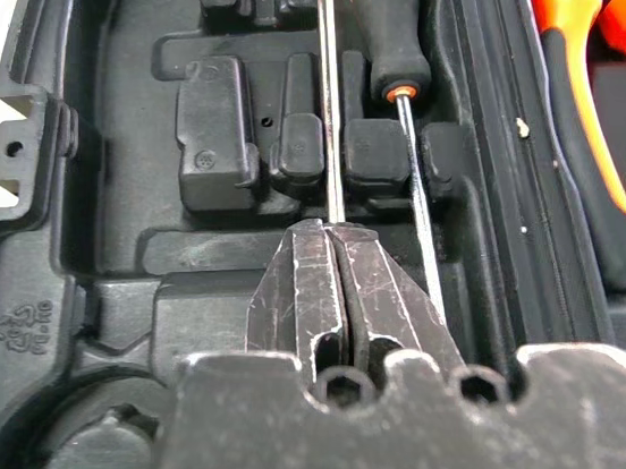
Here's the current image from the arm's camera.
Operator: Range to the screwdriver near (327, 91)? (Unit: cm)
Robot: Looking through the camera, the screwdriver near (327, 91) is about 13.5 cm away.
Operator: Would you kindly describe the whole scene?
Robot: The view looks down into a black plastic tool case with molded recesses, with the gripper's dark jaws in the foreground. A screwdriver with a dark handle and an orange collar lies in the case beside another shiny metal shaft. At the right edge, part of an orange and black handle is visible.
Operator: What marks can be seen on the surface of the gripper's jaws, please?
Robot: Pale scratches and scuffs
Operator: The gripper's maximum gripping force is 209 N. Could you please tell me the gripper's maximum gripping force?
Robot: The gripper's maximum gripping force is 209 N.
Operator: Point (428, 26) and point (267, 390): which one is nearer to the camera?
Robot: Depth-wise, of point (428, 26) and point (267, 390), the nearer is point (267, 390).
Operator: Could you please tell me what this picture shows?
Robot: A dark gripper reaches over a black molded plastic tool case holding a screwdriver and another slim metal shaft.
